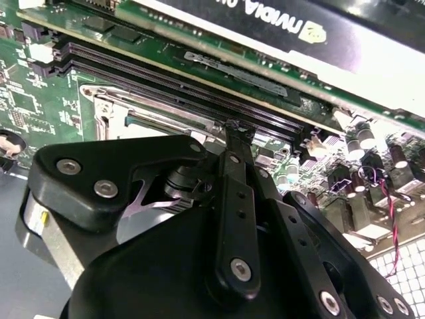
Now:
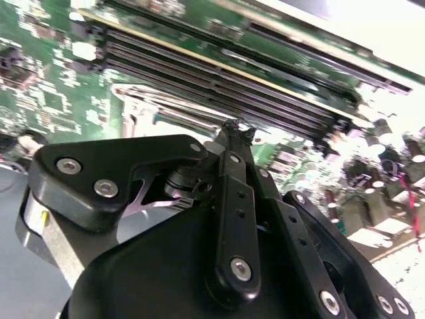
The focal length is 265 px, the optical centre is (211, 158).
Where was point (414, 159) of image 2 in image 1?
[395, 165]
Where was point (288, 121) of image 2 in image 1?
[264, 125]
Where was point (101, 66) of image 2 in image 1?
[63, 69]
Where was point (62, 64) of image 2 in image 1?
[25, 64]
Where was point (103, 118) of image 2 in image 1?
[75, 119]
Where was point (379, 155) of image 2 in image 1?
[361, 160]
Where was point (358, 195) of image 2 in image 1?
[342, 197]
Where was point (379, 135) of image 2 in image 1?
[360, 140]
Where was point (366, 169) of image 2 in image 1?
[349, 173]
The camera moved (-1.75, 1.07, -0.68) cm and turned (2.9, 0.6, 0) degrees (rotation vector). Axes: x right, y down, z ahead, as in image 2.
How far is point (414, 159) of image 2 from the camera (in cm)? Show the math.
Match in image 1: (395, 165)
Lens distortion: small
With the camera's turn undone = (395, 165) rotated by (-2.9, -0.6, 0) degrees = (391, 178)
Disparity in x = 391 − 414 = -23 px
Pixels from centre = 391 − 211 = 180 px
Depth = (focal length × move right − pixels from centre × move ahead) / disparity = (265 × (-1.75) − 180 × (-0.68)) / (-23) = (-463.75 − (-122.4)) / (-23) = -341.35 / (-23) = 14.8 cm
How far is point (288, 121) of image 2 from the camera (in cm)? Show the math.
Match in image 1: (264, 125)
Lens distortion: small
With the camera's turn undone = (264, 125) rotated by (-2.9, -0.6, 0) degrees = (261, 139)
Disparity in x = 261 − 288 = -27 px
Pixels from centre = 261 − 211 = 50 px
Depth = (focal length × move right − pixels from centre × move ahead) / disparity = (265 × (-1.75) − 50 × (-0.68)) / (-27) = (-463.75 − (-34)) / (-27) = -429.75 / (-27) = 15.9 cm
